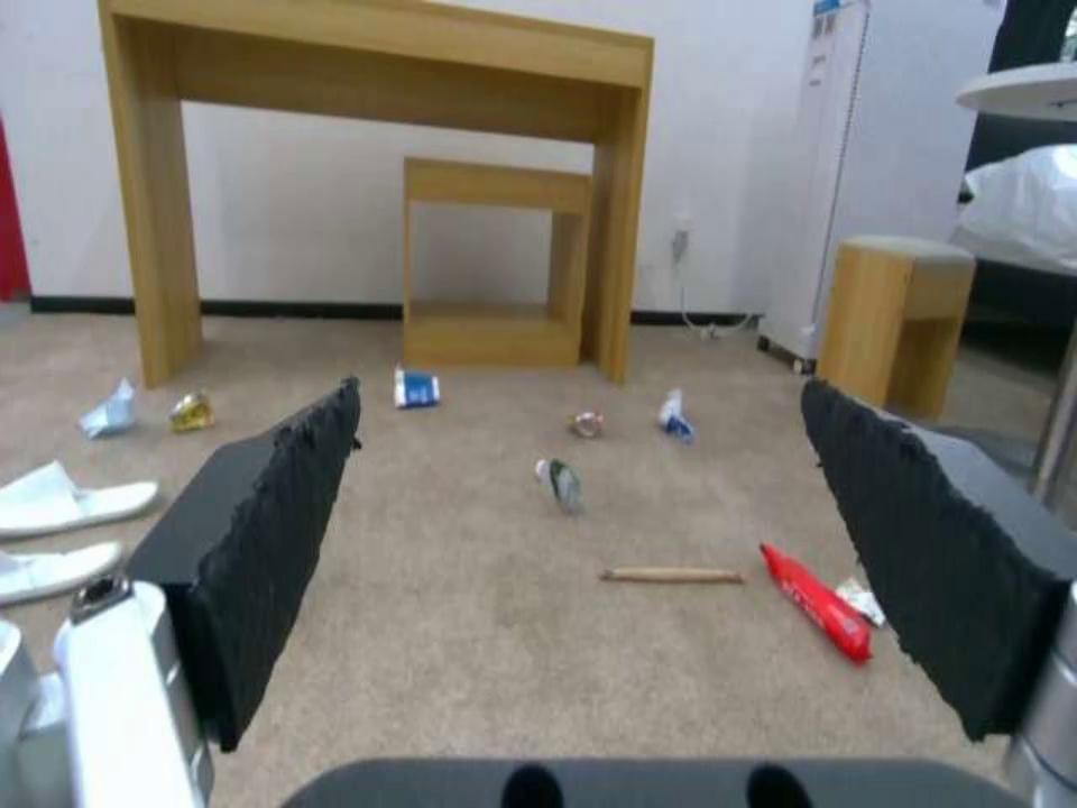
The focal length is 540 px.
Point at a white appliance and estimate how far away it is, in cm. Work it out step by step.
Pixel: (884, 132)
Edges: (790, 164), (957, 194)
Span in the image = sqrt((957 - 790)**2 + (194 - 164)**2) = 170 px
True span ~ 57.9 cm
Depth = focal length * true span / span in the image = 540 * 57.9 / 170 = 183.9 cm
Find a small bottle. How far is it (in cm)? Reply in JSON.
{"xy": [551, 473], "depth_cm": 108.3}
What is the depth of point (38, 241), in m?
1.76
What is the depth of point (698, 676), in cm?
75.9
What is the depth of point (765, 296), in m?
2.49
